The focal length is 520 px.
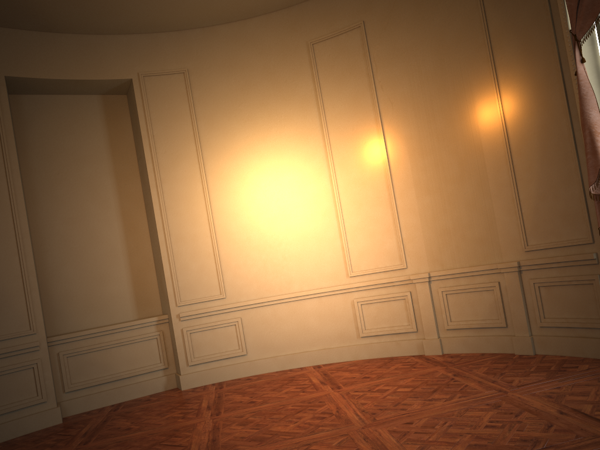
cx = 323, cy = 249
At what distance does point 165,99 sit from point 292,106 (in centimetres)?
153

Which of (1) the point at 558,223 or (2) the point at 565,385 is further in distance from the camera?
(1) the point at 558,223

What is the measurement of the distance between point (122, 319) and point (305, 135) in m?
3.15

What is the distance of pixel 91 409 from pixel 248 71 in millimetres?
4319

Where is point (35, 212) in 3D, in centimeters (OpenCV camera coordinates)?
(-334, -42, 602)

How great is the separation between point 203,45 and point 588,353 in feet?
17.6

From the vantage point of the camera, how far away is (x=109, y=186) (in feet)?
21.1

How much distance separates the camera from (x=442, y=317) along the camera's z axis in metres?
5.59

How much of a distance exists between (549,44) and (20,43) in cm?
539

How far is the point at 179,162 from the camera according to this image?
6.24 metres

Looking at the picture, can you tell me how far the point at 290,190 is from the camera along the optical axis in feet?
20.5

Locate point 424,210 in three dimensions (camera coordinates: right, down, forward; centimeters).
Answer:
(108, -41, 560)

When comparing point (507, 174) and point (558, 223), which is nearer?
point (558, 223)

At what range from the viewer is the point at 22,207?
548 centimetres

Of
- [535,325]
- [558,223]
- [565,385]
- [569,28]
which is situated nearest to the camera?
[565,385]

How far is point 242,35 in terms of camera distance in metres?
6.32

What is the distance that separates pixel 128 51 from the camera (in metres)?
6.18

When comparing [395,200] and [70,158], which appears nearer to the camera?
[395,200]

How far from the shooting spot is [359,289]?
601cm

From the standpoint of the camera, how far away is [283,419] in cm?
418

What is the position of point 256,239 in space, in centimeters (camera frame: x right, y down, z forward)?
(-82, -11, 627)

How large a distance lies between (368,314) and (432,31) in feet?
10.3

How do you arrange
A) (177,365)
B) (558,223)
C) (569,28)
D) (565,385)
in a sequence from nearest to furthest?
(565,385) < (569,28) < (558,223) < (177,365)
